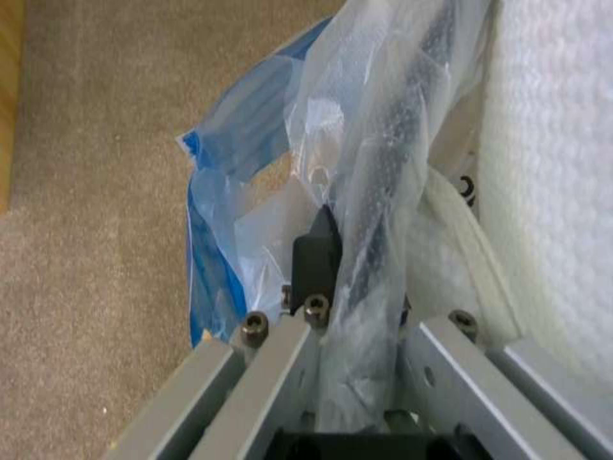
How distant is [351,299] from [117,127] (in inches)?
20.94

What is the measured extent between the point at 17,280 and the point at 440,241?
1.765 feet

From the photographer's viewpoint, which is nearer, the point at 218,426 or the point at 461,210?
the point at 218,426

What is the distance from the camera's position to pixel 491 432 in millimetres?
66

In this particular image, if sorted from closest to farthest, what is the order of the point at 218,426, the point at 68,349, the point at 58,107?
the point at 218,426 → the point at 68,349 → the point at 58,107

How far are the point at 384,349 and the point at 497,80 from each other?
8.5 centimetres

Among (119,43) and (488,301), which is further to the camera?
(119,43)

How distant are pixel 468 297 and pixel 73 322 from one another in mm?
483

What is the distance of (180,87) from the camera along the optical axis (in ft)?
1.750

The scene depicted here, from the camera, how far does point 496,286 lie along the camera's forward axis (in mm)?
110

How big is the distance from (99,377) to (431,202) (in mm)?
447

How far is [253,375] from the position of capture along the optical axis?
0.075m

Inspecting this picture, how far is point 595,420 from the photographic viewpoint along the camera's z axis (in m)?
0.064

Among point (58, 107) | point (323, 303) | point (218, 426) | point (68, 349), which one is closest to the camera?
point (218, 426)

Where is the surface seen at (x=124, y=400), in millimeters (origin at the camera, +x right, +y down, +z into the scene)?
(-232, 162, 395)

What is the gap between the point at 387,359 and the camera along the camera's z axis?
0.312 feet

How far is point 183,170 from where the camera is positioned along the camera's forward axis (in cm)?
49.0

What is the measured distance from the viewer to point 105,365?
0.404 metres

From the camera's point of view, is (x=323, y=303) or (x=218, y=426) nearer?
(x=218, y=426)

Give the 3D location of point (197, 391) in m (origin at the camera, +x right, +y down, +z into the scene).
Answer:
(-0.025, 0.028, 0.072)

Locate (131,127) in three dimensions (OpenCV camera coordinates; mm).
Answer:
(-282, -127, 502)

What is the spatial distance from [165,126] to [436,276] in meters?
0.503

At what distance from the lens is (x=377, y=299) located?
99mm
